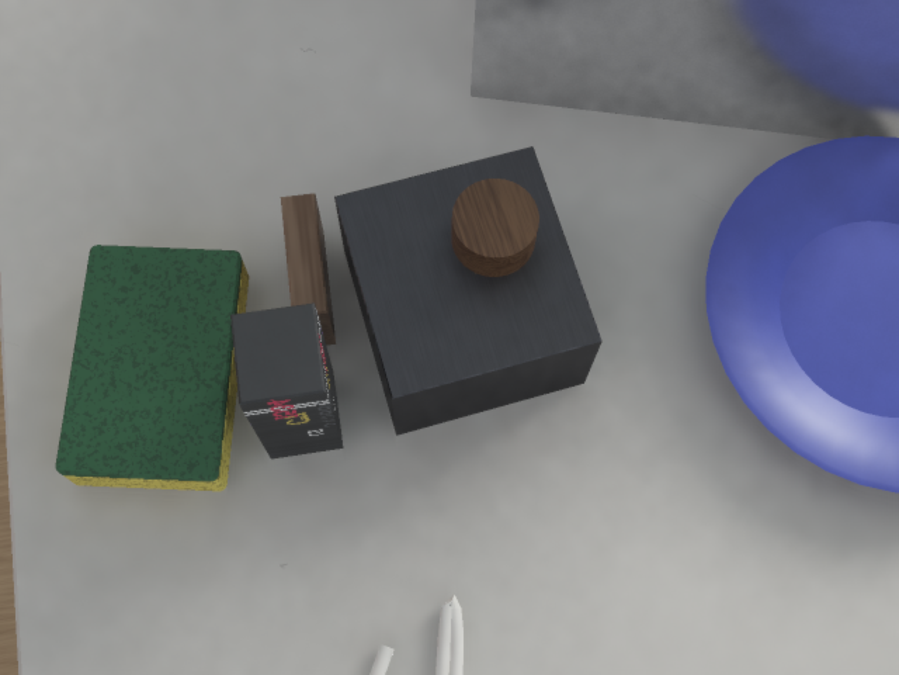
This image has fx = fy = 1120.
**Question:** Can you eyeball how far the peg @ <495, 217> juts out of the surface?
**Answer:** 19 millimeters

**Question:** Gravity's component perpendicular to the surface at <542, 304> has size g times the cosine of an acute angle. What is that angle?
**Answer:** 0°

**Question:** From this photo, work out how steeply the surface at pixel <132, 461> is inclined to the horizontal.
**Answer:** 0°

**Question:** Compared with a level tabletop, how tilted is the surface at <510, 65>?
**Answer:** 90°

